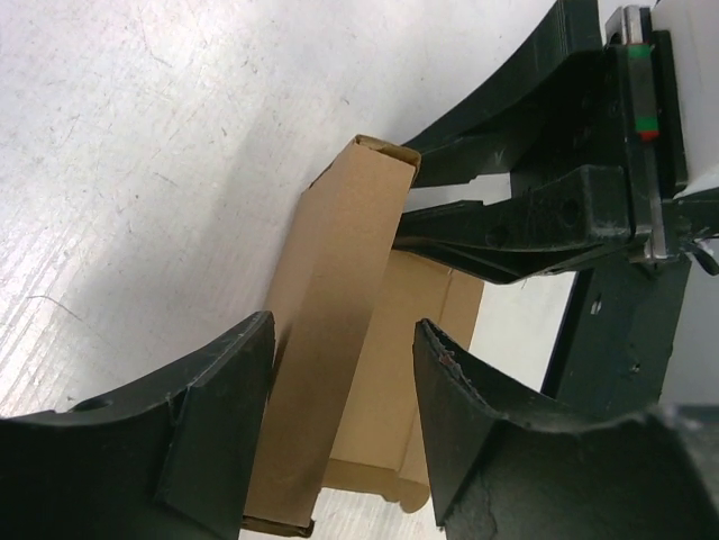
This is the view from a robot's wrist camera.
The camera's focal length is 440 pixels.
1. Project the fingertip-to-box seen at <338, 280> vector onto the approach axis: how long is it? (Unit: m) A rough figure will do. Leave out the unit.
0.01
